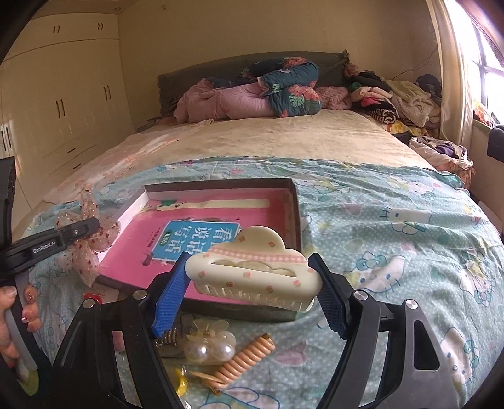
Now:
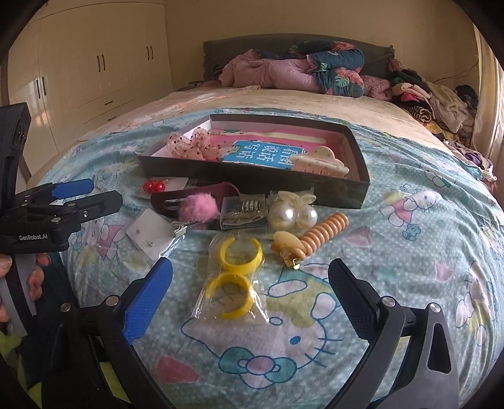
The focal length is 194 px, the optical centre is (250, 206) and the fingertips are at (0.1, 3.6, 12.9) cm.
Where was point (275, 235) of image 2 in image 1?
[190, 372]
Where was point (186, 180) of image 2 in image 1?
[117, 292]
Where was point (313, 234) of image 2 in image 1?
[231, 366]
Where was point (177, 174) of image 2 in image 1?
[108, 285]
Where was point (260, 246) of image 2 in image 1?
[183, 376]
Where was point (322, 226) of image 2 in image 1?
[240, 358]
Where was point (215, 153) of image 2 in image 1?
[146, 246]
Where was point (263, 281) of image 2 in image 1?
[192, 402]
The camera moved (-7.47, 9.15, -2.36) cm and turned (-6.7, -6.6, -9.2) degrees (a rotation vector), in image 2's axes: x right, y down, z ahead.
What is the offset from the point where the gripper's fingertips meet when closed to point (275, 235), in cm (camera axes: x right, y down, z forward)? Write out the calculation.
Match in image 1: (190, 372)
Lens distortion: too large to triangulate
Depth ≈ 15.6 cm
Right of the camera = (x - centre x) × depth / focal length = (275 - 250) × 15.6 / 194 = 2.0 cm
Down from the camera = (y - centre y) × depth / focal length = (235 - 206) × 15.6 / 194 = 2.3 cm
Offset = (right, down, depth) - fingertips = (2.0, 2.3, 15.6) - (0.1, 3.6, 12.9) = (1.9, -1.3, 2.7) cm
If I closed now, would that point be between the fingertips? no
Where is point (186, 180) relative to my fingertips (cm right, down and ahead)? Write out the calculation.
Match in image 1: (117, 292)
Lens distortion: too large to triangulate
Depth ≈ 23.2 cm
Right of the camera ≈ -8.0 cm
Down from the camera ≈ -3.3 cm
Offset = (right, down, depth) - fingertips = (-8.0, -3.3, 23.2) - (0.1, 3.6, 12.9) = (-8.1, -6.9, 10.3) cm
If I closed now, would that point be between the fingertips? no
